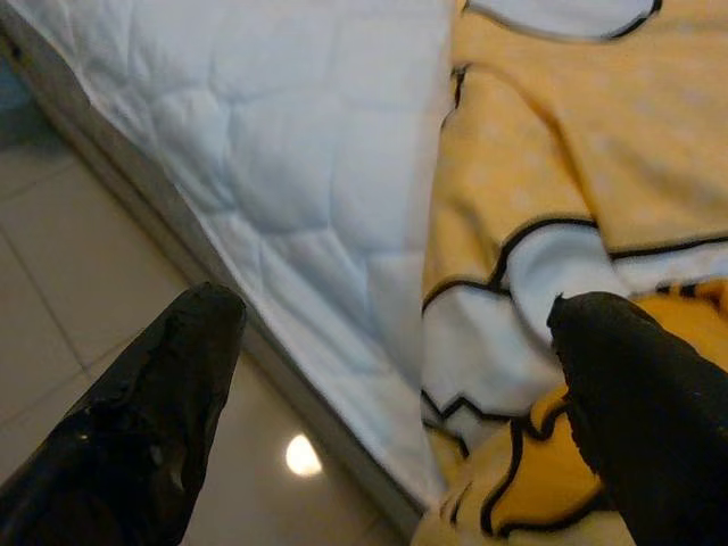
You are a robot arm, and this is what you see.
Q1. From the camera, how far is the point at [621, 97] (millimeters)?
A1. 251mm

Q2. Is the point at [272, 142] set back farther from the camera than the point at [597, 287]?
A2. yep

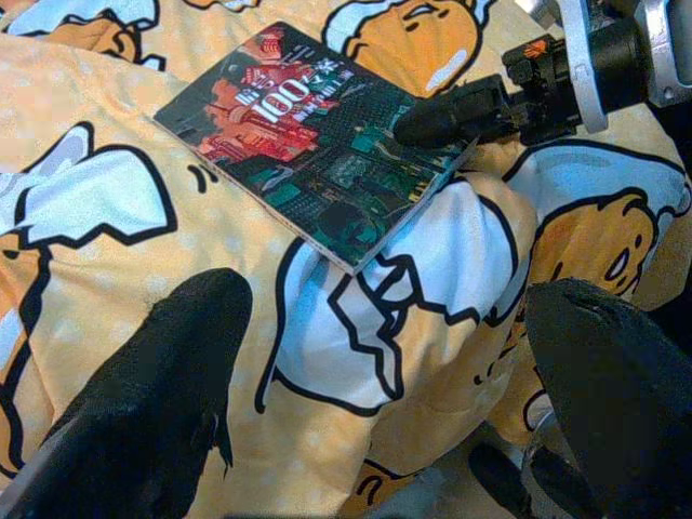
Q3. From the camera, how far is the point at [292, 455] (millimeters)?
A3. 306mm

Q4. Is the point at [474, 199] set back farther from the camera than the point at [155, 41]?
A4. nope

